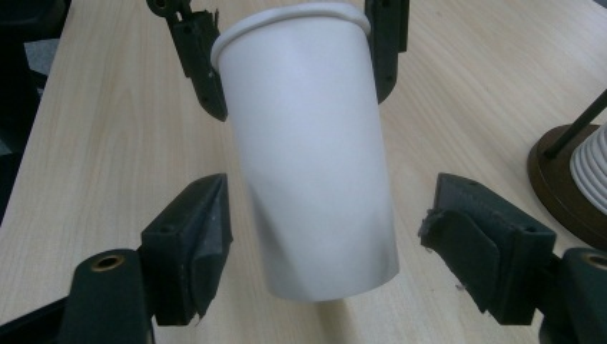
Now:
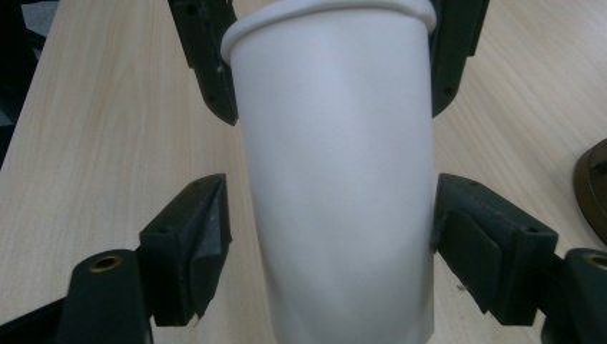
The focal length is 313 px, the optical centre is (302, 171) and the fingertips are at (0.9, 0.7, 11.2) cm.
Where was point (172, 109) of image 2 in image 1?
[166, 126]
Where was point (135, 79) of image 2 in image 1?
[132, 102]
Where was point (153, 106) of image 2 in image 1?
[149, 124]
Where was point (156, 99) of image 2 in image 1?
[152, 118]
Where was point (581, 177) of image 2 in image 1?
[534, 165]
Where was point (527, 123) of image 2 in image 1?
[486, 120]
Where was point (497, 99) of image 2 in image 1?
[458, 100]
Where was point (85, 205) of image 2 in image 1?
[91, 214]
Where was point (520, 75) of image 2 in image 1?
[478, 78]
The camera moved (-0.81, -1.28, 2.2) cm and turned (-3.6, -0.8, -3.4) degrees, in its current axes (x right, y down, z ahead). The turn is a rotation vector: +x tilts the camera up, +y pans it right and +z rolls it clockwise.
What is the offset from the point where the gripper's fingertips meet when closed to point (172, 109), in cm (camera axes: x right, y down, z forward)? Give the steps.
Same point in image 1: (166, 126)
Lens distortion: small
With the camera's turn undone = (166, 126) rotated by (3.6, 0.8, 3.4) degrees = (173, 98)
Disparity in y = 98 − 109 = -11 px
Pixels from centre = 98 − 171 = -73 px
Depth = (focal length × move down − pixels from centre × move ahead) ÷ disparity = (313 × (-1.28) − (-73) × 2.2) ÷ (-11) = (-400.64 − (-160.6)) ÷ (-11) = -240.04 ÷ (-11) = 21.8 cm
Right of the camera = (x − centre x) × depth ÷ focal length = (172 − 302) × 21.8 ÷ 313 = -9.1 cm
Down from the camera = (y − centre y) × depth ÷ focal length = (109 − 171) × 21.8 ÷ 313 = -4.3 cm
From the fingertips = (right, down, depth) − fingertips = (-9.1, -4.3, 21.8) − (0.9, 0.7, 11.2) = (-10.0, -5.0, 10.6) cm
Is that point where the fingertips would close? no
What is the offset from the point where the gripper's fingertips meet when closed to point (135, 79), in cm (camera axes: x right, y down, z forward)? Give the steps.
Same point in image 1: (132, 102)
Lens distortion: small
With the camera's turn undone = (132, 102) rotated by (3.6, 0.8, 3.4) degrees = (140, 72)
Disparity in y = 72 − 79 = -7 px, too small to triangulate
Depth ≈ 23.0 cm
Right of the camera ≈ -12.4 cm
Down from the camera ≈ -6.9 cm
From the fingertips = (right, down, depth) − fingertips = (-12.4, -6.9, 23.0) − (0.9, 0.7, 11.2) = (-13.3, -7.6, 11.8) cm
Is that point where the fingertips would close? no
